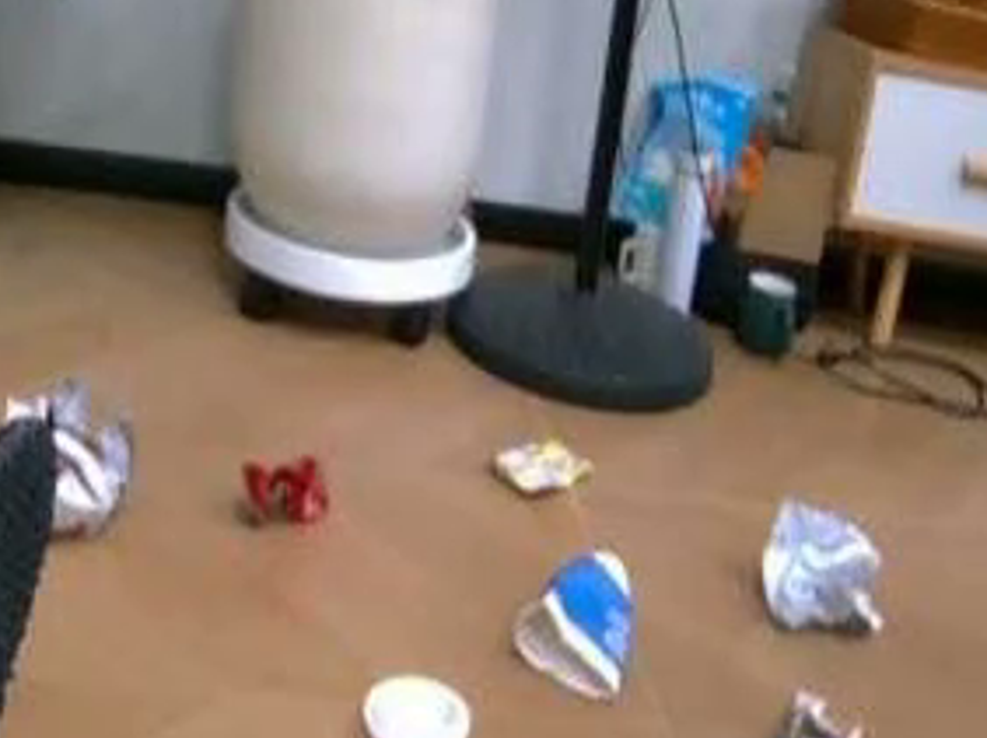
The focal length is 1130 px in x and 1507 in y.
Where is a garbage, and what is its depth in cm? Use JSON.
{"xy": [820, 564], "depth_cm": 121.2}
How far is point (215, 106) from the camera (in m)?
2.059
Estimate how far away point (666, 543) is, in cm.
132.6
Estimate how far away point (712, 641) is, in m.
1.178
